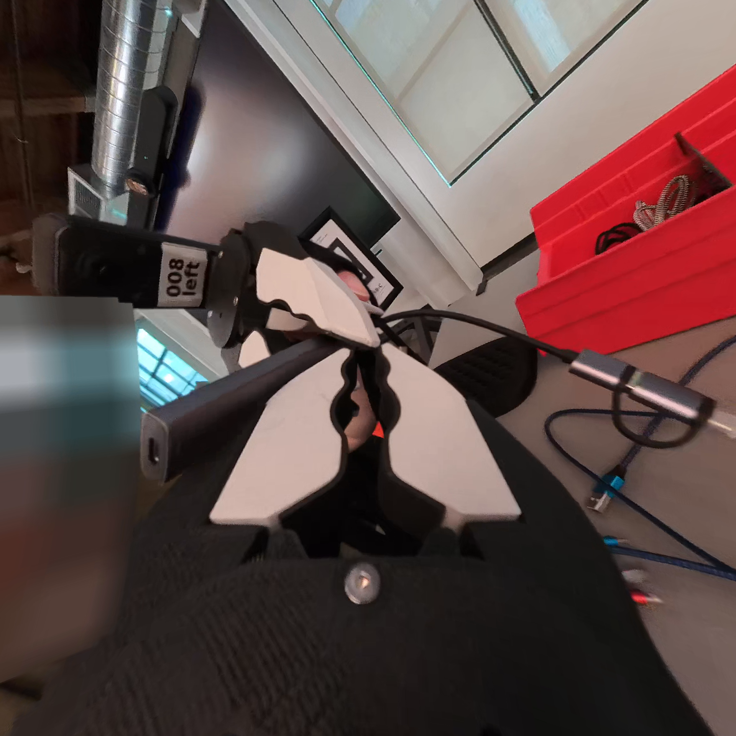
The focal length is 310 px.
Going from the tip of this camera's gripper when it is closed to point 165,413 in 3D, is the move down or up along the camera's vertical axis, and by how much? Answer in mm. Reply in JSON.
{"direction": "down", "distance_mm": 18}

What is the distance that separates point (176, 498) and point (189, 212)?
2.022m

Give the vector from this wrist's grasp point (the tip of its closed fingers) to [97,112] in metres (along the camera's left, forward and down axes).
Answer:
(1.950, 2.086, -1.839)

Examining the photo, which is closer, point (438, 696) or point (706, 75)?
point (438, 696)

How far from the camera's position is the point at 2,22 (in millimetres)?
1929

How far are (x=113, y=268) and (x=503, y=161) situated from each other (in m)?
2.763

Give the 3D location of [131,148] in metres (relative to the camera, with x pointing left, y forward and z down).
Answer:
(1.873, 2.444, -1.734)

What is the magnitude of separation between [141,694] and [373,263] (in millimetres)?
932

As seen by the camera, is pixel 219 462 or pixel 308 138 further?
pixel 308 138

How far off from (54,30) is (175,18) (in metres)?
0.828

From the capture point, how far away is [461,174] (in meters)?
2.385

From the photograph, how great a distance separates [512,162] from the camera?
2223 millimetres

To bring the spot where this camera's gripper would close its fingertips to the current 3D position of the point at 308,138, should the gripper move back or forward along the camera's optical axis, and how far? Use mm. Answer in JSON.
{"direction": "forward", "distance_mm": 1075}

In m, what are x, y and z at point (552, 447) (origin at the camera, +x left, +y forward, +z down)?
(-0.158, 0.263, 0.068)

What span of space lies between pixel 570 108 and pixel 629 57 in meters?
0.310

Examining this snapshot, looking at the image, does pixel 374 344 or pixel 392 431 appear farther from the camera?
pixel 374 344

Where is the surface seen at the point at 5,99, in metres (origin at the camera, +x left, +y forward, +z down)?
(2.341, 1.994, -1.732)

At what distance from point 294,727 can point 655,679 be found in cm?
5.0

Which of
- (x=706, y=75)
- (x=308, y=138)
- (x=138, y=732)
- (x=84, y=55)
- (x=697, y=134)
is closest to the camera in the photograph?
(x=138, y=732)

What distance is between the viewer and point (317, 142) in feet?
4.000

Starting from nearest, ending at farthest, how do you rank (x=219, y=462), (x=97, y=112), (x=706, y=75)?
(x=219, y=462) < (x=706, y=75) < (x=97, y=112)

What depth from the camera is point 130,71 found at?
2017 millimetres

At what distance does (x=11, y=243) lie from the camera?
123.97 inches

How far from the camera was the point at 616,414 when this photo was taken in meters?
0.202

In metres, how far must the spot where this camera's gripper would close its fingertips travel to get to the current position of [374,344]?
0.021

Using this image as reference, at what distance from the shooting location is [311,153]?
1.252 metres

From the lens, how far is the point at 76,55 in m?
2.365
